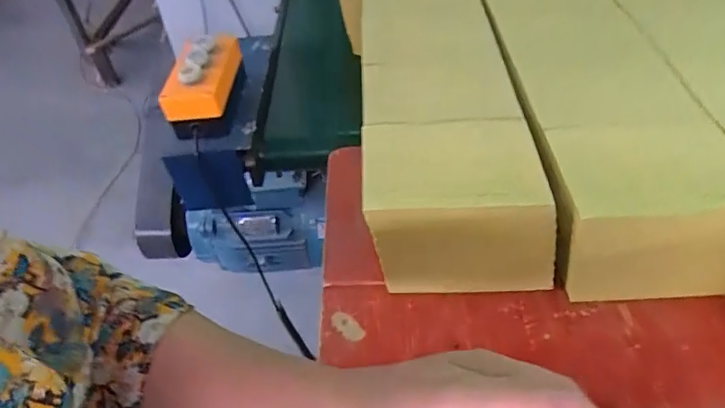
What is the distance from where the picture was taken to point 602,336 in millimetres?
480

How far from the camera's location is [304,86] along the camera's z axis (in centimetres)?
101.5

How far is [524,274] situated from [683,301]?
153 millimetres

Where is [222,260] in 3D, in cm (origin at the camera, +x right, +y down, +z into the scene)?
(-34.9, 14.0, 131.9)

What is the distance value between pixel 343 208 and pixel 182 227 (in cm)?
74.0

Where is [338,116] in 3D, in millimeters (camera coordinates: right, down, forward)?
(-44, -160, 976)

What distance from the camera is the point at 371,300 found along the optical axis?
52.6 cm

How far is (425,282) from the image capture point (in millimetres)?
516

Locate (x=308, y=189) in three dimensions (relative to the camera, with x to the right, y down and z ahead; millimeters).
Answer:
(-119, -33, 1172)

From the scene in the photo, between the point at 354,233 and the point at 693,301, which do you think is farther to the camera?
the point at 354,233

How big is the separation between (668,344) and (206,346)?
1.302 feet

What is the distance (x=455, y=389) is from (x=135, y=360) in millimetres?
193

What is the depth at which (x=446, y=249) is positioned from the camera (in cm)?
48.5

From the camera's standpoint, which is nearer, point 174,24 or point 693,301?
point 693,301

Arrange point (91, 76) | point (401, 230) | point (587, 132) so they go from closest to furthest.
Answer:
1. point (401, 230)
2. point (587, 132)
3. point (91, 76)

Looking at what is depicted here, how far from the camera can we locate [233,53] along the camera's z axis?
2.222 feet

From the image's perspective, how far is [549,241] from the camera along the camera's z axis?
1.545 ft

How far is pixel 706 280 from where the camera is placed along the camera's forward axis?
0.486 metres

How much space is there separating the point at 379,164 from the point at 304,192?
2.032ft

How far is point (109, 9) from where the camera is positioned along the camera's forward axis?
6.899ft

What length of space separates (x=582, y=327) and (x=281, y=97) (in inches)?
31.36

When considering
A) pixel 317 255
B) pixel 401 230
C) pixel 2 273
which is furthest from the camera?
pixel 317 255

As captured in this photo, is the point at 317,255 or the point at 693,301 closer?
the point at 693,301
